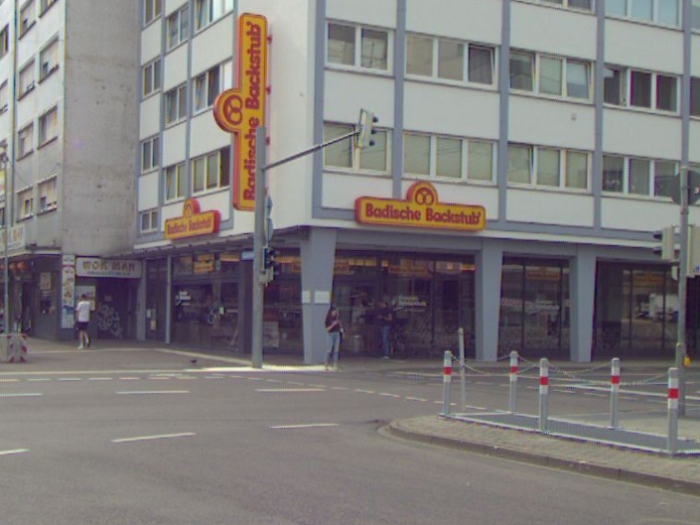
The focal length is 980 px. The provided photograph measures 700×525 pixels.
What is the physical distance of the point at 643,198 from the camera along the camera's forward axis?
114 feet

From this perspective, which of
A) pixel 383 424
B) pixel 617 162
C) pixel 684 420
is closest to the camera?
pixel 383 424

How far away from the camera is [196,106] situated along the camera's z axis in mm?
34297

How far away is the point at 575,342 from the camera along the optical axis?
33.6 meters

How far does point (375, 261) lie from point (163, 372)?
12.3 metres

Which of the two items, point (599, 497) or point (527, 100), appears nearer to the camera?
point (599, 497)

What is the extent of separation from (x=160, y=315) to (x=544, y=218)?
48.6ft

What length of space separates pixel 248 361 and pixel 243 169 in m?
6.09

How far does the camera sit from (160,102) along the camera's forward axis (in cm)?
3735

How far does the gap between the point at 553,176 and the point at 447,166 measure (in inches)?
164

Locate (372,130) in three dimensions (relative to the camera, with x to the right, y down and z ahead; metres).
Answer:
(0.58, -3.71, 29.32)

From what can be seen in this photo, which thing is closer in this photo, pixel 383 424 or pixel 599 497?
pixel 599 497

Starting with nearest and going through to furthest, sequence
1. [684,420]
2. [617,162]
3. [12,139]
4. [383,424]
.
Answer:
[383,424] < [684,420] < [617,162] < [12,139]

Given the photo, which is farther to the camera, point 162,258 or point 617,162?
point 162,258

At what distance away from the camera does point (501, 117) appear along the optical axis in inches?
1245

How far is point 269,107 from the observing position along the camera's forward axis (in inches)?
1156

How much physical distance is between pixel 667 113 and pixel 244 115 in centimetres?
1510

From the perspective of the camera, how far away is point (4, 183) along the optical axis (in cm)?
4655

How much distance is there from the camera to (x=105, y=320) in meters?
40.8

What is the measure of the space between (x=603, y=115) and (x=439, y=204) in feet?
24.2

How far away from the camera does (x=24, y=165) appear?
43.0 meters

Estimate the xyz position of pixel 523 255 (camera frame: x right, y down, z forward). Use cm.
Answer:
(606, -19, 3639)

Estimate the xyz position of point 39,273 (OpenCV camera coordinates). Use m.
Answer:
(-13.28, 0.41, 40.37)
